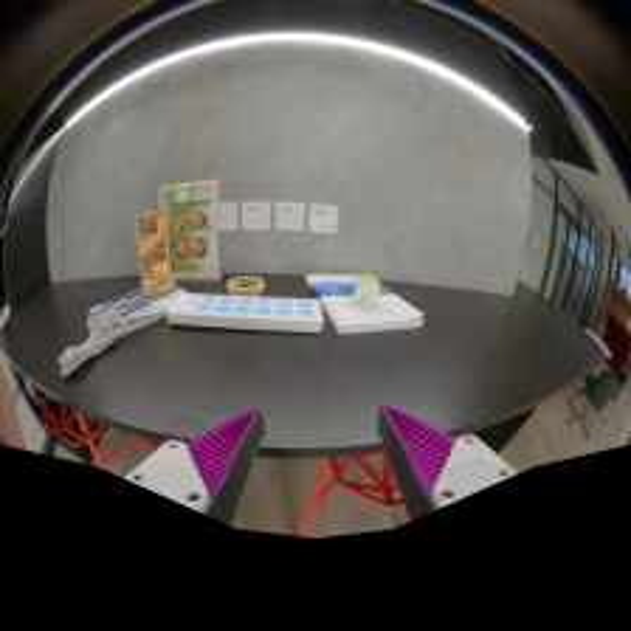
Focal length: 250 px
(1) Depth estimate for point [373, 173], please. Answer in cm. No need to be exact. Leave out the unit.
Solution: 66
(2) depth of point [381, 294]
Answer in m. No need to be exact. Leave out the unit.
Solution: 0.65
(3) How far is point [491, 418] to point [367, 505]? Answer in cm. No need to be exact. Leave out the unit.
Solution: 109
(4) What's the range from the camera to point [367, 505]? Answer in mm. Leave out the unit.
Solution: 982
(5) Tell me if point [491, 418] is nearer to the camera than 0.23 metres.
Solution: Nope.
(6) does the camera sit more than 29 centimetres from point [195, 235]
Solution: Yep.
